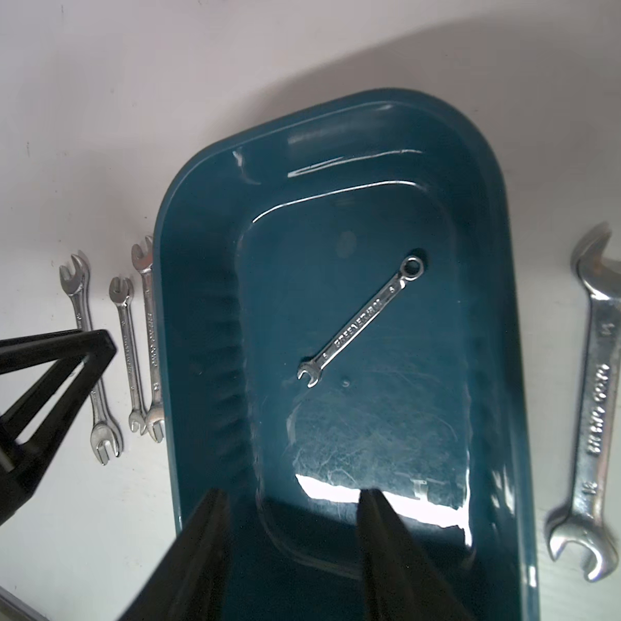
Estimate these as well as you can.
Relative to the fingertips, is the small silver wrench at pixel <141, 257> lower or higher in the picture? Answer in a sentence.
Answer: The small silver wrench at pixel <141, 257> is higher in the picture.
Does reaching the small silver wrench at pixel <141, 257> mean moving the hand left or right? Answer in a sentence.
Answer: To reach the small silver wrench at pixel <141, 257>, the hand has to go left.
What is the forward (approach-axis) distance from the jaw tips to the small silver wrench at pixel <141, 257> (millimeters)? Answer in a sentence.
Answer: The gripper's remaining advance to be level with the small silver wrench at pixel <141, 257> is 201mm.
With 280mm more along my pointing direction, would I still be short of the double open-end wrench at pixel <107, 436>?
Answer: no
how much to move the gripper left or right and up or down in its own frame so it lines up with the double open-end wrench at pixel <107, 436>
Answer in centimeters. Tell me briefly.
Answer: Move 15.8cm left and 14.0cm down.
